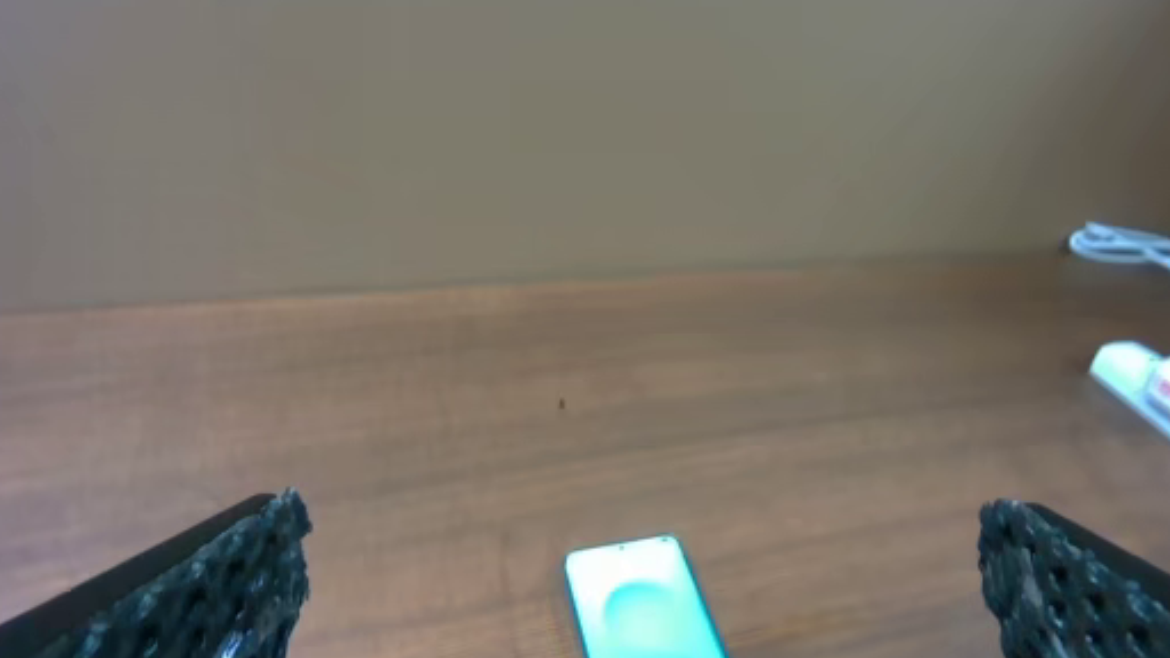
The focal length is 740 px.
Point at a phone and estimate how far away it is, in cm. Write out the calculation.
Pixel: (647, 634)
Endpoints: (581, 633), (704, 605)
Apparent size = sqrt((704 - 581)^2 + (633 - 605)^2) = 126 px
Actual size: about 6.7 cm
Distance from the camera = focal length * actual size / apparent size = 740 * 6.7 / 126 = 39.3 cm
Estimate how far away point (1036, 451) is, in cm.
55.1
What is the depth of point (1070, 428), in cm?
58.1
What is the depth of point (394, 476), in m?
0.462
